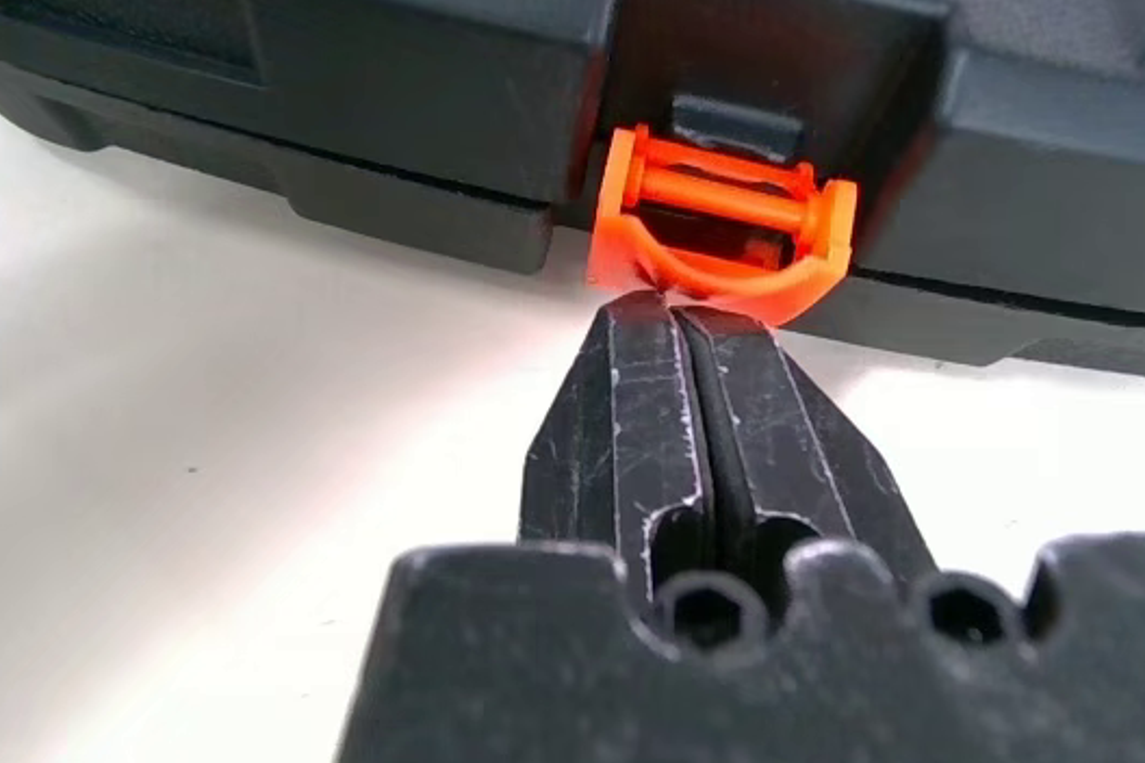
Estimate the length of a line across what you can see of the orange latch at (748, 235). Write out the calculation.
Physical size ≈ 2.9 cm
Edge pixels: (596, 200), (851, 259)
Size in pixels = √((851 - 596)² + (259 - 200)²) = 262 px
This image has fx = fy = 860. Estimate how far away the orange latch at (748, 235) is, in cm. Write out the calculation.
Distance from the camera = focal length × physical size / size in pixels = 860 × 2.9 / 262 = 9.5 cm
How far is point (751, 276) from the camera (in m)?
0.10
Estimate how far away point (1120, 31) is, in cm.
9.1
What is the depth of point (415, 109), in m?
0.10
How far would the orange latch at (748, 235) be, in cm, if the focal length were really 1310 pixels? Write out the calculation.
Distance from the camera = focal length × physical size / size in pixels = 1310 × 2.9 / 262 = 14.5 cm
